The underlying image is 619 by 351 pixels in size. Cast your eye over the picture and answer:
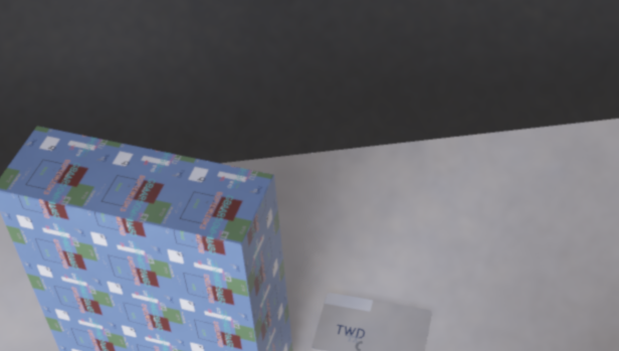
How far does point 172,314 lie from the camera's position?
632 mm

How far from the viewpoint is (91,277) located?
24.77 inches

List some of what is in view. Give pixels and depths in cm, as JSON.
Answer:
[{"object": "card", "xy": [373, 330], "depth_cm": 75.7}, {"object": "box", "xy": [152, 266], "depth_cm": 59.7}]

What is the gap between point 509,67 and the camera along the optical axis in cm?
116.8

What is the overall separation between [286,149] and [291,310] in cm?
47.5

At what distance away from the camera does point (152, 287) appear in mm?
615

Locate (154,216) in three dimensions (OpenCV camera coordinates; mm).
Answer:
(-91, 24, 570)

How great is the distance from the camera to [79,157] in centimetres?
60.5

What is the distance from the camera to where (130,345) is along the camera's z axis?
26.84 inches

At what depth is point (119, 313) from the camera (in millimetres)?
653

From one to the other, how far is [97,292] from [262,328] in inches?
4.36

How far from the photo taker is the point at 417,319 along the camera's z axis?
2.500ft

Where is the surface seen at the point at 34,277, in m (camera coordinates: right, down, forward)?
(-0.183, 0.067, 0.652)
